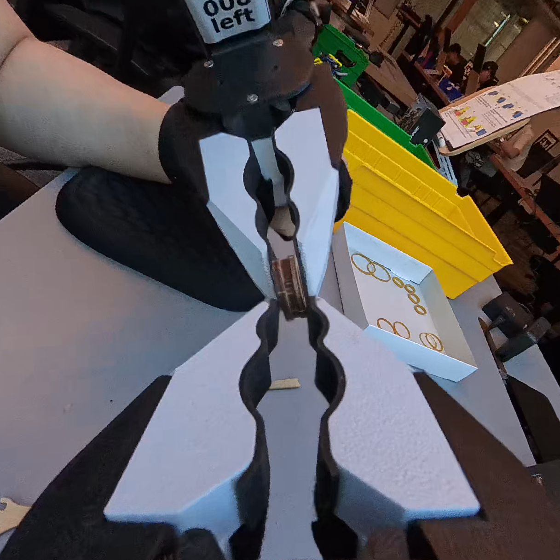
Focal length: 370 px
Query: Find the depth of the point at x=314, y=488.
Options: 24 centimeters | 43 centimeters
Result: 24 centimeters
Query: How far away from the viewer does the point at x=57, y=303 sit?
Options: 25 centimeters | 37 centimeters
Result: 25 centimeters
Query: i need the depth for the point at x=345, y=236
Options: 17 centimeters | 47 centimeters | 28 centimeters
Result: 47 centimeters
Query: What is the Euclidean distance between the point at x=345, y=236 and the point at x=479, y=98?
Options: 511 centimeters | 305 centimeters | 109 centimeters | 182 centimeters
Result: 109 centimeters
Query: Under 20 centimeters from the camera, the point at x=145, y=178?
Options: Yes | No
Result: No
Query: What's the camera depth reading for the point at x=532, y=94?
Options: 71 centimeters | 111 centimeters
Result: 111 centimeters
Query: What's the length of the vector from the point at x=314, y=488 to the point at x=532, y=94?
Options: 238 centimeters | 71 centimeters | 130 centimeters | 39 centimeters
Result: 130 centimeters
Query: What's the camera's distance to the point at x=465, y=463?
Options: 19 centimeters | 33 centimeters | 11 centimeters | 7 centimeters
Result: 7 centimeters
